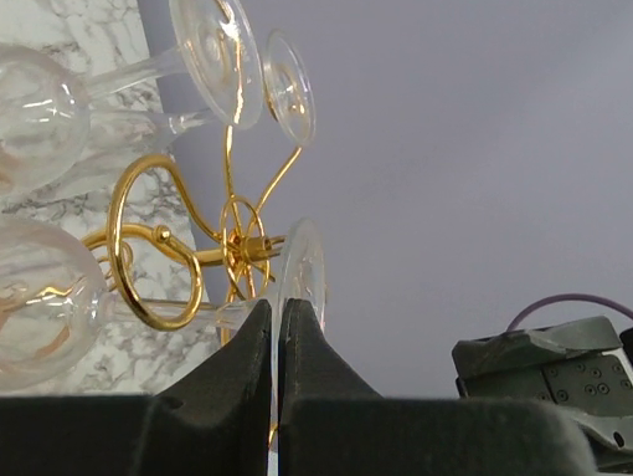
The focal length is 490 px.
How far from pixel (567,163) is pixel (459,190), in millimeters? approx. 150 millimeters
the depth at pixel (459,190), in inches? approx. 29.1 inches
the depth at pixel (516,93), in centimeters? approx. 69.2 centimeters
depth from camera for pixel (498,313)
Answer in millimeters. approx. 760 millimeters
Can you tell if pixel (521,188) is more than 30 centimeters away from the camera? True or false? true
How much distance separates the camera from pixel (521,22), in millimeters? approx. 674 millimeters
